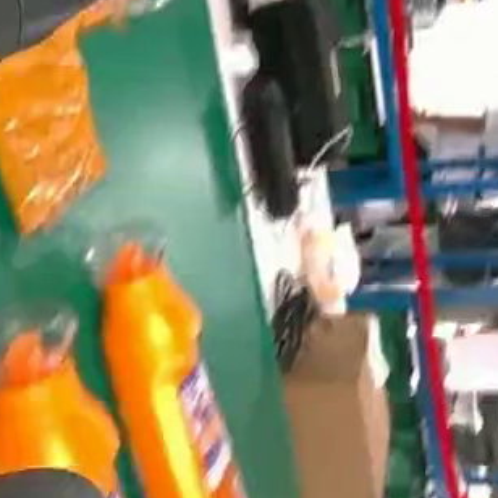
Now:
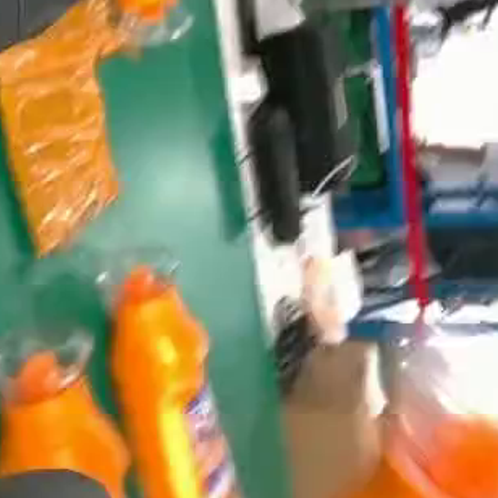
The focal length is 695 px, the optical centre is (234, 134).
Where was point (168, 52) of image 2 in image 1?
[156, 24]
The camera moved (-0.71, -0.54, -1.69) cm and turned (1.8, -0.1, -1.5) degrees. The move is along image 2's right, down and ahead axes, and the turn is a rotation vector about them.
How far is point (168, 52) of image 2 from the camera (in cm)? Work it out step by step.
Same point in image 1: (156, 24)
Lens distortion: small
Corrected for the turn = (156, 24) rotated by (-1.8, 0.1, 1.5) degrees = (160, 44)
Disparity in x = 160 − 168 = -8 px, too small to triangulate
Depth by eye ≈ 70.4 cm
